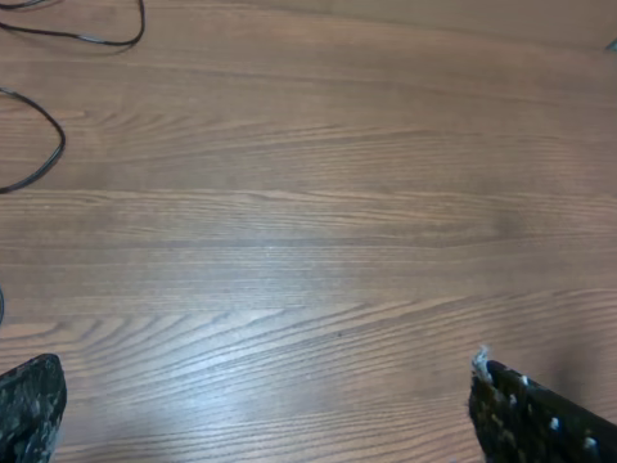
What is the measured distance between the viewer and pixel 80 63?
55.9 cm

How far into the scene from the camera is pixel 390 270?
575 mm

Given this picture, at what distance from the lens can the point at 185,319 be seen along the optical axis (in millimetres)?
464

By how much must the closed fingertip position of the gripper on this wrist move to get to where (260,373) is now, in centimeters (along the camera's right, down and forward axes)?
(-4.6, 12.6, 37.2)

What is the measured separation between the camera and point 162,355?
0.441 meters

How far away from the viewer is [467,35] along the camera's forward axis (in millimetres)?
857

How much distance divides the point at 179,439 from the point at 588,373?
0.550m

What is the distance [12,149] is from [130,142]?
140mm

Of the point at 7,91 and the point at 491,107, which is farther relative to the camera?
the point at 491,107

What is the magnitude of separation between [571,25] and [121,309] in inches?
39.97

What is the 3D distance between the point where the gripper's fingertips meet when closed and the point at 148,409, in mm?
387

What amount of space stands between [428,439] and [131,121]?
547 millimetres

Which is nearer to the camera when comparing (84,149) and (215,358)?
(215,358)

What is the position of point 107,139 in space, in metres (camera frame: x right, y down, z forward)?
(-0.263, -0.120, 0.524)

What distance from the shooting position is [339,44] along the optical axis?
28.93 inches

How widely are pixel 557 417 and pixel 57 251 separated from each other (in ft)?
1.636

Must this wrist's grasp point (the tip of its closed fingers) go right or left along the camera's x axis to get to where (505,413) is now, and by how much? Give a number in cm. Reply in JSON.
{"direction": "right", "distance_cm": 4.8}

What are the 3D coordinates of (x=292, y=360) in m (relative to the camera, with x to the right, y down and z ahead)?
(-0.020, 0.149, 0.483)

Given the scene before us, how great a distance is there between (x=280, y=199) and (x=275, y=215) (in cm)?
2.5

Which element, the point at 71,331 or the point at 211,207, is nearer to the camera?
the point at 71,331

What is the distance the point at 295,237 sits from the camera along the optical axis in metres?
0.550

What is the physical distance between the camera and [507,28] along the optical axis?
88.1 cm

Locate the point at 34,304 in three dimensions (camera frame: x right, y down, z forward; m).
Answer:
(-0.294, 0.078, 0.420)

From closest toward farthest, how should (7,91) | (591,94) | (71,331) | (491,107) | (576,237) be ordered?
(71,331) < (7,91) < (576,237) < (491,107) < (591,94)

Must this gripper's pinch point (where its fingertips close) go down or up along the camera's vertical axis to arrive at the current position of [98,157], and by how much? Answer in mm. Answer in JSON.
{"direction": "up", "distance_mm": 128}

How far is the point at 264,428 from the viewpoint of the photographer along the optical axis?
444 millimetres

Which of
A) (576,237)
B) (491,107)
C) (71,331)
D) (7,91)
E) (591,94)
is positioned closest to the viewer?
(71,331)
